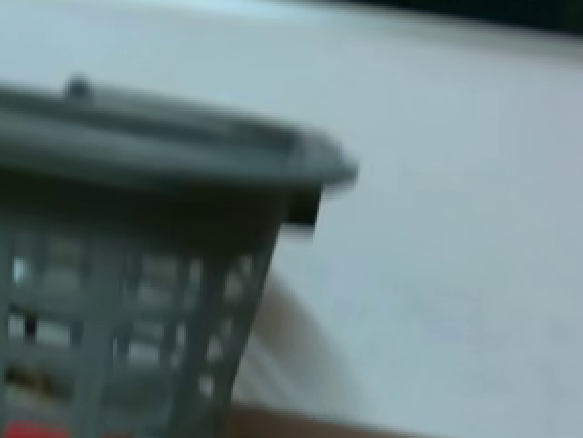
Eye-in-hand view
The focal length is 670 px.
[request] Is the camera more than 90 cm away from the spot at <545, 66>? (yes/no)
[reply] no
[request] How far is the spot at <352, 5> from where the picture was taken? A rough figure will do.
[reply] The estimated depth of the spot at <352, 5> from the camera is 65 cm.
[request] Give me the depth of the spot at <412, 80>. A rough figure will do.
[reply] From the viewpoint of this photo, the spot at <412, 80> is 60 cm away.
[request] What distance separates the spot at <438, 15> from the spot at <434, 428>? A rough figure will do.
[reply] The spot at <434, 428> lies at a distance from the spot at <438, 15> of about 39 cm.
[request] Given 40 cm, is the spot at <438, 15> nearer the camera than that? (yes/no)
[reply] no
